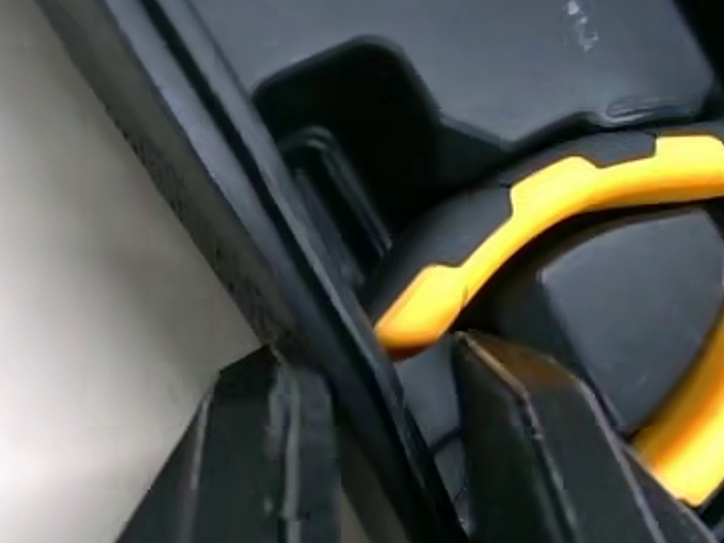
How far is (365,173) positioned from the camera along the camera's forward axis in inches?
4.27

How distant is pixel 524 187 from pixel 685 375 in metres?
0.037

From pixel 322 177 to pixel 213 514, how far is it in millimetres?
57

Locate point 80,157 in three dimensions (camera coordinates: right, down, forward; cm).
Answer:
(-3.7, -1.5, 10.2)

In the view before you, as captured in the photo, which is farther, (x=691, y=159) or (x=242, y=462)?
(x=691, y=159)

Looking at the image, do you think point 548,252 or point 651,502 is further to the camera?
point 548,252

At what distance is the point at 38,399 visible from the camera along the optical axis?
0.093 meters

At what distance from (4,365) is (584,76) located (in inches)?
3.48

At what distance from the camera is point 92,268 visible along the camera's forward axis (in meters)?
0.099

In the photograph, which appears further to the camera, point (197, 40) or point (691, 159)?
point (691, 159)

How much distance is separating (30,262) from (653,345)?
0.084 metres

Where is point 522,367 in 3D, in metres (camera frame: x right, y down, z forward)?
(0.016, 0.010, 0.079)

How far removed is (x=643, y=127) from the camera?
0.117m

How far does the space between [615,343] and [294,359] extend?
48mm

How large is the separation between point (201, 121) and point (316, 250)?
0.017m

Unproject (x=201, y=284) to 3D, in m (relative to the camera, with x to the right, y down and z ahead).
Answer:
(-0.021, 0.002, 0.102)

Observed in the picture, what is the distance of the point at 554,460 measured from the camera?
6.5 cm

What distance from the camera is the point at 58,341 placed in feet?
0.313

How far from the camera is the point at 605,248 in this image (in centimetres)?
10.9

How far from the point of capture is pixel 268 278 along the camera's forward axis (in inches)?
3.12

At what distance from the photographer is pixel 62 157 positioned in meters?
0.101
